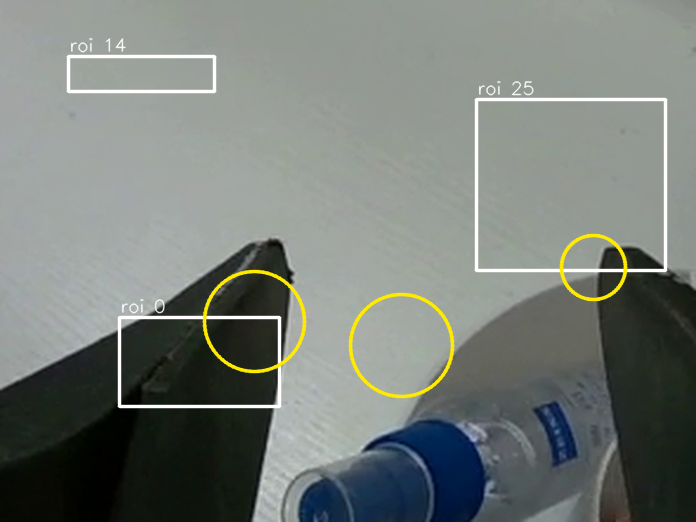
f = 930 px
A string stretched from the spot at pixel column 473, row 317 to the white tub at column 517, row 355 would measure 4 inches.
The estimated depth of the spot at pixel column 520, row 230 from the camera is 14 inches.
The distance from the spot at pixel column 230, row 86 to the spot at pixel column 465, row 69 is 4 inches.
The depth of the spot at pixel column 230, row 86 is 16 inches.
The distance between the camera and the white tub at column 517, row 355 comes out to 9 inches.
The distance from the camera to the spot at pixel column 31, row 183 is 15 inches.
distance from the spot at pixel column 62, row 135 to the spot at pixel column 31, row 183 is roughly 1 inch
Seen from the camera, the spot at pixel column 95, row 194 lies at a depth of 15 inches.
